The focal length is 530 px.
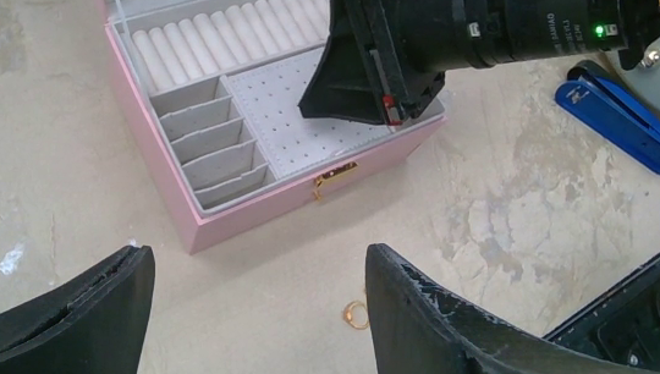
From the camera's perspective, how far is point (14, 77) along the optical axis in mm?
415

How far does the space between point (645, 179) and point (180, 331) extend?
1.716 feet

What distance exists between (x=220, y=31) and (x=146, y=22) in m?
0.060

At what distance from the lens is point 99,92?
43.5 cm

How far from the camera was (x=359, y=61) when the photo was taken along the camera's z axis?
0.323 metres

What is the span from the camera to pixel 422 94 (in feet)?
1.049

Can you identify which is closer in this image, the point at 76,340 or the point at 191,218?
the point at 76,340

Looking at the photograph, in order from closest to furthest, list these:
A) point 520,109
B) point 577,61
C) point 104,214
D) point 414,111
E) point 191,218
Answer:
1. point 414,111
2. point 191,218
3. point 104,214
4. point 520,109
5. point 577,61

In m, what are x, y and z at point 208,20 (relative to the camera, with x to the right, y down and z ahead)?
(-0.100, -0.136, 0.418)

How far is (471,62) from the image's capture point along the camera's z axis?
0.281 metres

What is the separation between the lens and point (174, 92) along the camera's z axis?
37.6 centimetres

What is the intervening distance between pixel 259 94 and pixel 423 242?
0.202m

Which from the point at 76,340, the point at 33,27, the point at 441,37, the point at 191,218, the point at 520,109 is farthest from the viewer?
the point at 520,109

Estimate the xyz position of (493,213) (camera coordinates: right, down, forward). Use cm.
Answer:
(15.6, 2.5, 52.2)

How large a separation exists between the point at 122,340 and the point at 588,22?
0.228 metres

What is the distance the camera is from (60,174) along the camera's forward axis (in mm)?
400

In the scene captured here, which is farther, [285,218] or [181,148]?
[285,218]

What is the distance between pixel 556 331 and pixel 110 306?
0.473 meters

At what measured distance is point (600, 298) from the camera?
1.728ft

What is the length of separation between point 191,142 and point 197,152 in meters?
0.012

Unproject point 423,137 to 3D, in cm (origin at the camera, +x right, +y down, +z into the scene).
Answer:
(8.1, -4.4, 46.7)

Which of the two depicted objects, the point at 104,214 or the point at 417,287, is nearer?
the point at 417,287

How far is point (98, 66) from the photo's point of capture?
0.445 m
